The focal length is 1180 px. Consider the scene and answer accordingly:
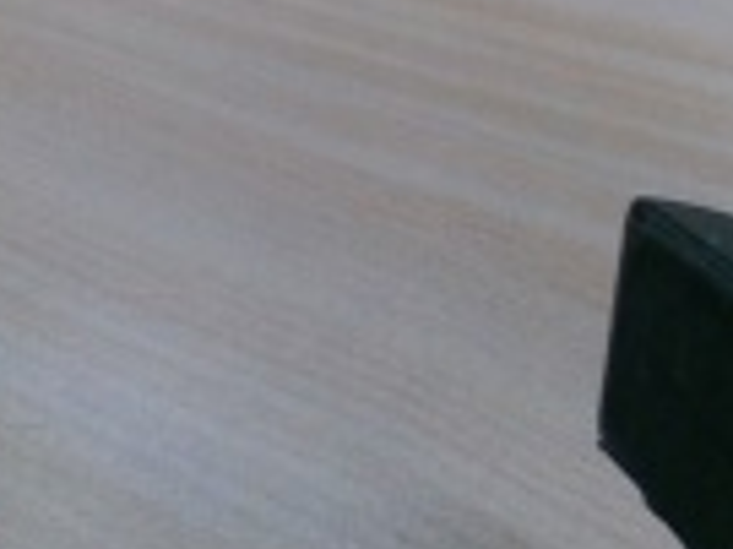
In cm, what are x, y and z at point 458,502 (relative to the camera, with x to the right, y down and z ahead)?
(0.9, 2.5, 13.9)

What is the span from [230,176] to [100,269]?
0.022 metres

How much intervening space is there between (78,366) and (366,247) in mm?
40

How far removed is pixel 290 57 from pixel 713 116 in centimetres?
5.7

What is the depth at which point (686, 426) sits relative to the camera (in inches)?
3.77

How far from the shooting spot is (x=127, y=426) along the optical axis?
0.140 meters

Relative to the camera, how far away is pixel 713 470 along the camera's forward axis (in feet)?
0.305

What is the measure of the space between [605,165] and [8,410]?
8.3 centimetres

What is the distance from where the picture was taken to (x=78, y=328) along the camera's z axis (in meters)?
0.146

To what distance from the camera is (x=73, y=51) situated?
0.168m

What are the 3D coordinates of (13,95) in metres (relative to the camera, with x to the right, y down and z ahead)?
(-0.051, -0.026, 0.163)

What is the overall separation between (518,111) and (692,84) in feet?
0.078

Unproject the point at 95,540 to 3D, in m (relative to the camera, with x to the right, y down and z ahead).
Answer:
(-0.031, 0.030, 0.133)

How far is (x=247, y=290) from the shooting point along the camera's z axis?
150 mm

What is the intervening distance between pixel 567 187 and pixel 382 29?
0.115 feet

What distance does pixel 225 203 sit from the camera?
6.16 inches

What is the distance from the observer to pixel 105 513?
134 millimetres

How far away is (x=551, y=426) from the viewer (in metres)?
0.145
